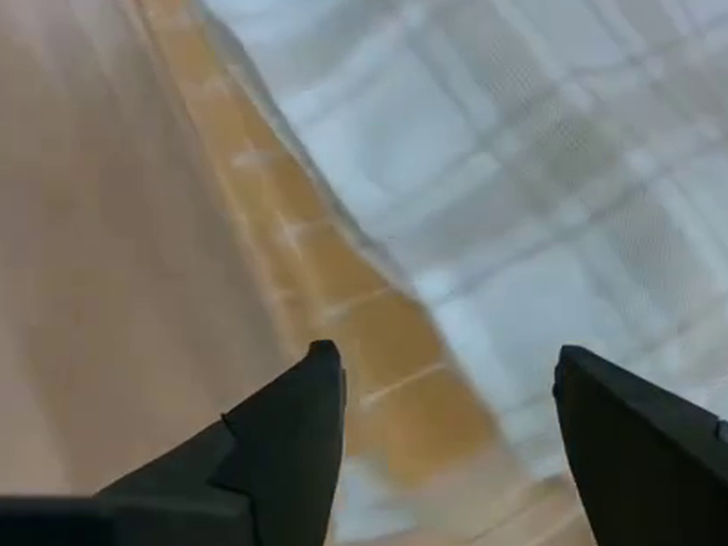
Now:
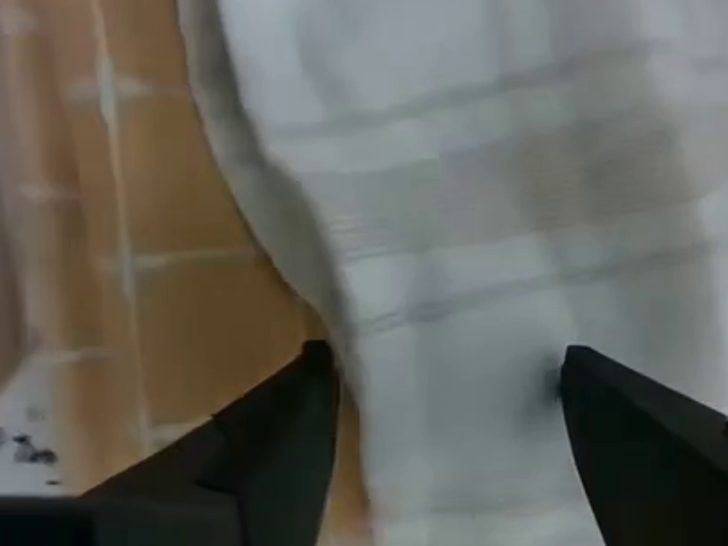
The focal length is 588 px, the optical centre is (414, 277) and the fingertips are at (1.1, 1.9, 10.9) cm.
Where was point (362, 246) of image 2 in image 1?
[422, 266]
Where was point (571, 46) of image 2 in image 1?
[509, 104]
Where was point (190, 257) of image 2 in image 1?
[360, 301]
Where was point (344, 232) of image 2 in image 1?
[410, 263]
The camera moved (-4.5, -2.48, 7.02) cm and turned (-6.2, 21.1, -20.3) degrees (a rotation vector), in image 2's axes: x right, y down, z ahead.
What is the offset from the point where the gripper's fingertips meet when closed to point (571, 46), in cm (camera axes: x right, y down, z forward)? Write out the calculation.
Match in image 1: (509, 104)
Lens distortion: small
Without the rotation = (509, 104) rotated by (6.2, -21.1, 20.3) degrees = (362, 42)
Parallax in x = 362 - 571 = -209 px
Pixels from centre = 362 - 414 = -52 px
Depth = (focal length · move right - pixels from centre · move ahead) / parallax = (588 · (-4.5) - (-52) · 7.02) / (-209) = (-2646 - (-365.04)) / (-209) = -2280.96 / (-209) = 10.9 cm
Right of the camera = (x - centre x) · depth / focal length = (571 - 414) · 10.9 / 588 = 2.9 cm
Down from the camera = (y - centre y) · depth / focal length = (46 - 277) · 10.9 / 588 = -4.3 cm
From the fingertips = (right, down, depth) - fingertips = (2.9, -4.3, 10.9) - (1.1, 1.9, 10.9) = (1.8, -6.2, 0.0) cm
Between the fingers? no
